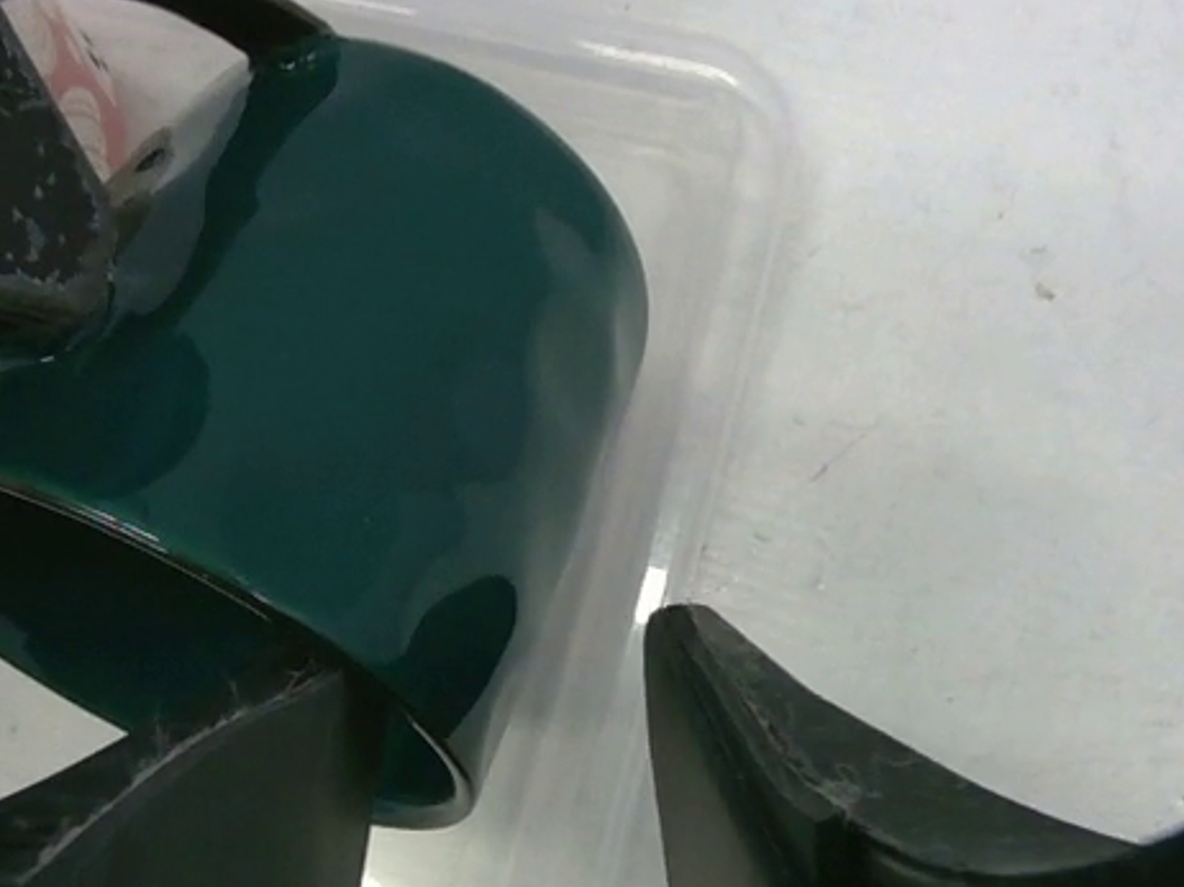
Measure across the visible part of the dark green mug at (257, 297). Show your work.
Actual span ~ 10.4 cm
Opposite edges: (106, 718), (351, 38)
Span in pixels = sqrt((351 - 106)**2 + (718 - 38)**2) = 723 px
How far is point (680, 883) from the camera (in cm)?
13.0
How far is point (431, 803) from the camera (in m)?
0.141
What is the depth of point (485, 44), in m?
0.253
